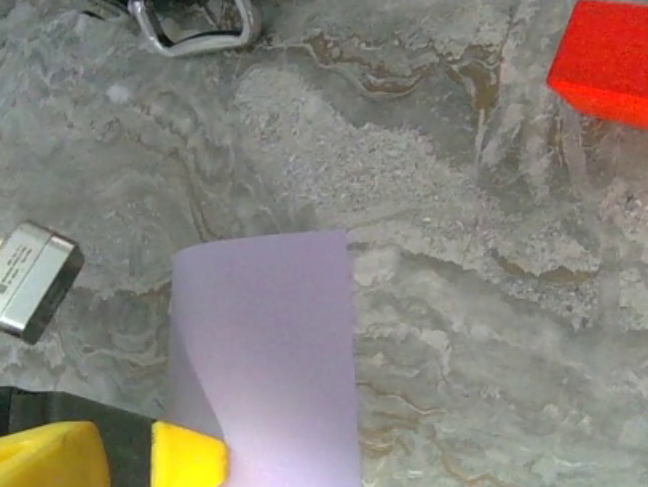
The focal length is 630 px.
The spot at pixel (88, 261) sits 43 cm from the camera.
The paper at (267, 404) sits 29 cm from the camera.
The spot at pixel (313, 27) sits 32 cm from the camera.
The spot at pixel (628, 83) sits 17 cm from the camera.
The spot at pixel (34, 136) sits 53 cm from the camera.
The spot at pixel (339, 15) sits 31 cm from the camera.
